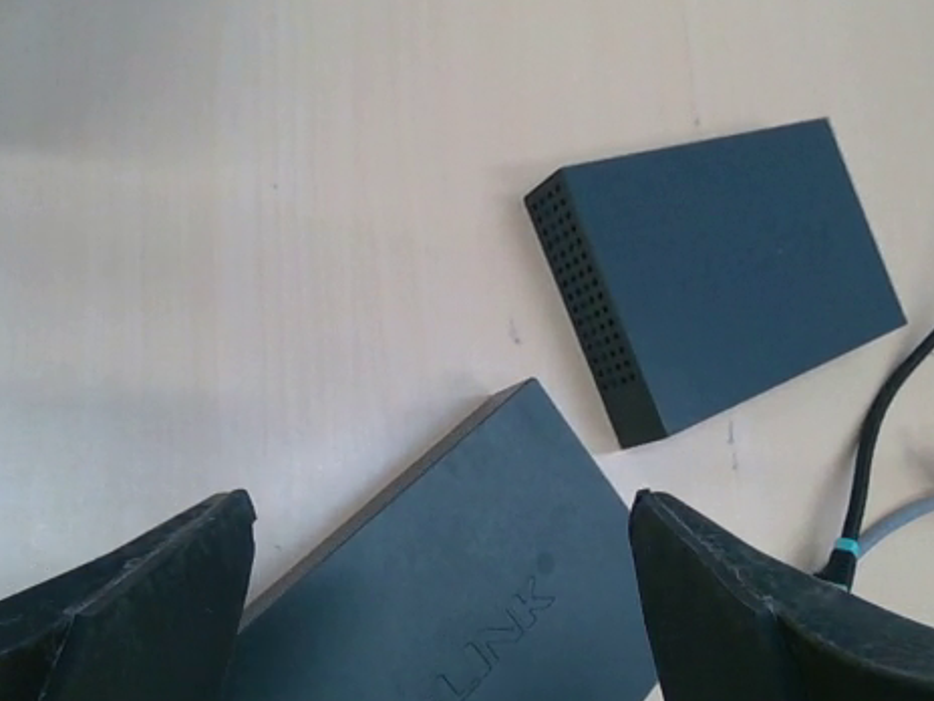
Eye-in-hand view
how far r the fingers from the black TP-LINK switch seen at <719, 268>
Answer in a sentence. The Euclidean distance from the gripper fingertips to the black TP-LINK switch seen at <719, 268> is 18.6 centimeters.
